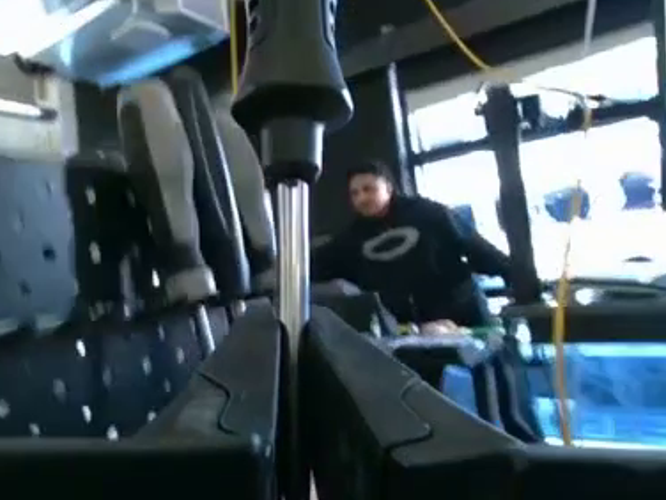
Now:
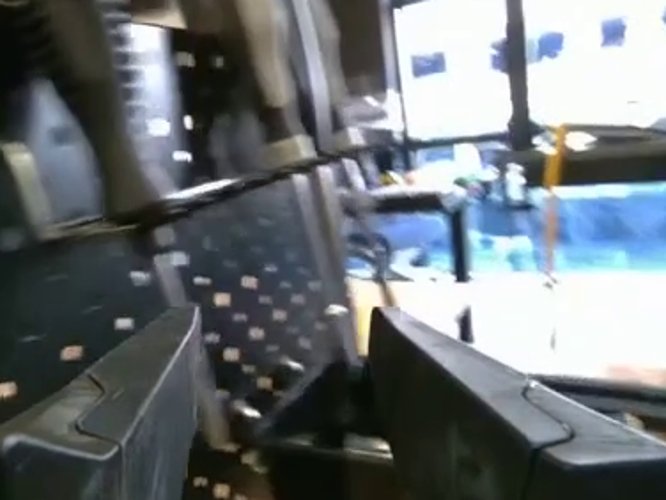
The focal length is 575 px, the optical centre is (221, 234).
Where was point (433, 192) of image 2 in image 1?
[451, 344]
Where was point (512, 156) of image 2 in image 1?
[519, 310]
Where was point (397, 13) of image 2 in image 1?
[417, 170]
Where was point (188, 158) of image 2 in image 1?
[77, 285]
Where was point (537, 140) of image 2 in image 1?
[546, 296]
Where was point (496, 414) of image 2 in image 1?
on the gripper
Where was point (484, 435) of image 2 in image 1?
on the gripper
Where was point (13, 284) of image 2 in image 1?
out of view
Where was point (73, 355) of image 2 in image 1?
out of view
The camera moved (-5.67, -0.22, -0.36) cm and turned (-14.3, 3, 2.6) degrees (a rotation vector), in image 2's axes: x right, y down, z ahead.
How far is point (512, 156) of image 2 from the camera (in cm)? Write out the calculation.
Same point in image 1: (519, 310)
Lens distortion: small
With the camera's turn undone = (519, 310) rotated by (14.3, -3, -2.6) degrees = (482, 153)
Parallax in x = 482 − 512 = -30 px
Pixels from centre = 482 − 221 = 261 px
Depth = (focal length × move right − pixels from centre × move ahead) ÷ parallax = (575 × (-5.67) − 261 × (-0.36)) ÷ (-30) = (-3260.25 − (-93.96)) ÷ (-30) = -3166.29 ÷ (-30) = 105.5 cm
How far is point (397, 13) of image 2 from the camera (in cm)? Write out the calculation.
Same point in image 1: (417, 170)
Lens distortion: small
With the camera's turn undone = (417, 170) rotated by (14.3, -3, -2.6) degrees = (388, 11)
Parallax in x = 388 − 397 = -9 px, too small to triangulate
Estimated depth ≈ 332.3 cm
